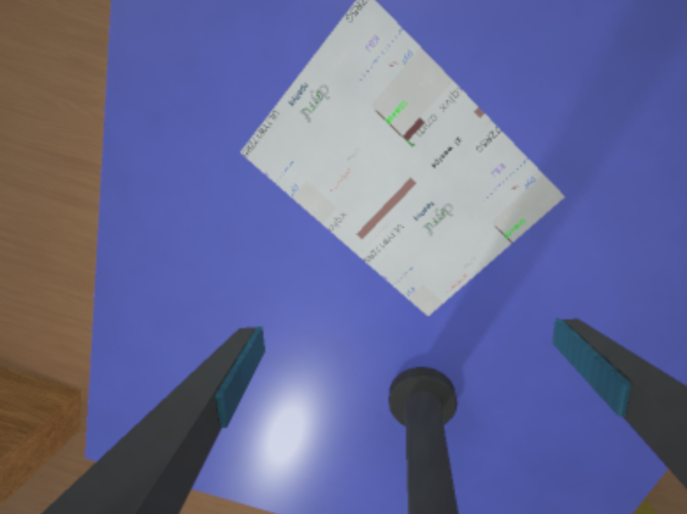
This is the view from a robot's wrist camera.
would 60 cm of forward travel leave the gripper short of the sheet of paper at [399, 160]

no

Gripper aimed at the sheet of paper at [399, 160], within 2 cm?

no

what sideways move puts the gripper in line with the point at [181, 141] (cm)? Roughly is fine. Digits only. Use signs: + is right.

-22

